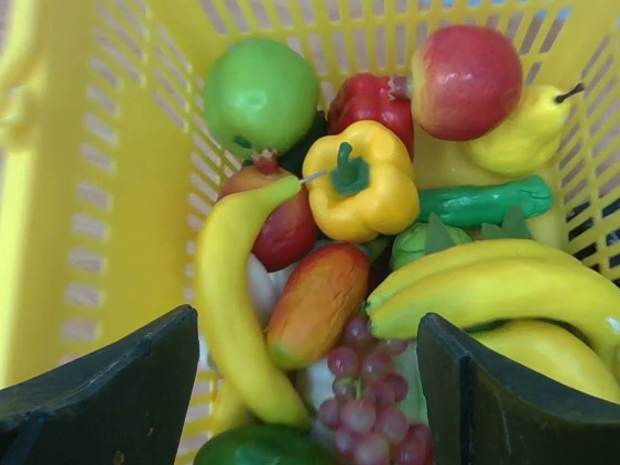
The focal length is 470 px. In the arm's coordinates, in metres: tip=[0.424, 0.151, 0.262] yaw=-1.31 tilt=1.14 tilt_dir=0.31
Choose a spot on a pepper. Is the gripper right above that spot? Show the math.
Pepper: pixel (363, 195)
Going straight down, the gripper lands at: (346, 350)
Error right in the image ≈ 0.013 m
Error up in the image ≈ 0.094 m
Image right, in the arm's axes = (cos(yaw), sin(yaw)) = (cos(-1.31), sin(-1.31)) = (0.258, -0.966)
Image up, in the arm's axes = (-sin(yaw), cos(yaw)) = (0.966, 0.258)
Move = error right × image right + error up × image up = 0.013 × (0.258, -0.966) + 0.094 × (0.966, 0.258) = (0.094, 0.012) m
Goal = tip + move = (0.424, 0.151) + (0.094, 0.012) = (0.518, 0.163) m
Distance to move = √(0.094² + 0.012²) = 0.095 m
Lined up (within 0.02 m)? 0.095 ≥ 0.02, so no
